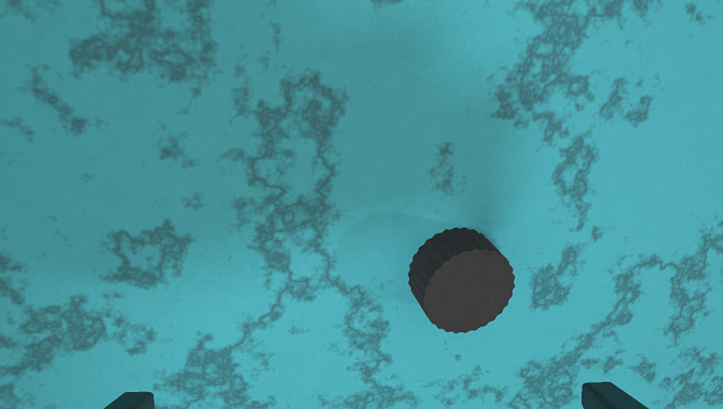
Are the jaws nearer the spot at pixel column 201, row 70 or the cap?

the cap

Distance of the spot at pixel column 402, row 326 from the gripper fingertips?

0.091m

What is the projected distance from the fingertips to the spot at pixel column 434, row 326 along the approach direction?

0.092m

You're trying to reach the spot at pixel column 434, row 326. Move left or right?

right

